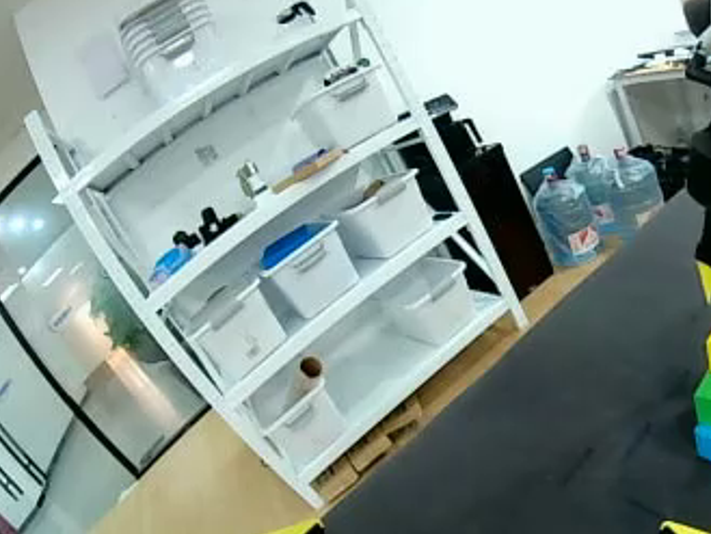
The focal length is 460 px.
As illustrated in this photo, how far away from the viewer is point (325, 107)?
4.698 ft

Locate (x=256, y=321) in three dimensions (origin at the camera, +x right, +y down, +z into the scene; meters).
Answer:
(-0.324, 0.160, 1.446)

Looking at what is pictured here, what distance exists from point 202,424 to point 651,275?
9.882 ft

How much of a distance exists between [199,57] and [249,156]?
1.699 feet

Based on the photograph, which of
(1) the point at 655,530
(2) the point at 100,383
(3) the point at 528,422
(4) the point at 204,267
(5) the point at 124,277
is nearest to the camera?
(1) the point at 655,530

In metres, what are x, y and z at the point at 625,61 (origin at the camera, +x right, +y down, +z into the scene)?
(1.541, -1.398, 2.303)

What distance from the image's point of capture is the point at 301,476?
1.520 meters

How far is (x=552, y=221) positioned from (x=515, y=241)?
21.1 centimetres

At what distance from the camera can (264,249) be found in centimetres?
174.5

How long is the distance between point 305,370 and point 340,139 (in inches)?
30.28

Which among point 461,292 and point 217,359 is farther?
point 461,292

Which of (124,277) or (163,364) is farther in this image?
(163,364)

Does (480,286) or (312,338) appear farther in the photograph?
(480,286)

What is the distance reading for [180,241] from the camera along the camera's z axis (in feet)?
5.321

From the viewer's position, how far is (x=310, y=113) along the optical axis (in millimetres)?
1512

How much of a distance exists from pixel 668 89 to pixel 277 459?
296.1 cm

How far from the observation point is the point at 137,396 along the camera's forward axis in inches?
113.14

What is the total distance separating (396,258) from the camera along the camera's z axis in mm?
1584

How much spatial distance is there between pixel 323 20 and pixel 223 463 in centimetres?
211.0

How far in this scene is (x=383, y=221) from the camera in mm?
1576

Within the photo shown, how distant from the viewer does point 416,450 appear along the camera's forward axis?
1.453ft

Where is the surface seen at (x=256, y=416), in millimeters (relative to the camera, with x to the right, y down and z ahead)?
(-387, 523, 1600)

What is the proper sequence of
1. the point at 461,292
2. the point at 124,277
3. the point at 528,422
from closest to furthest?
the point at 528,422 → the point at 124,277 → the point at 461,292
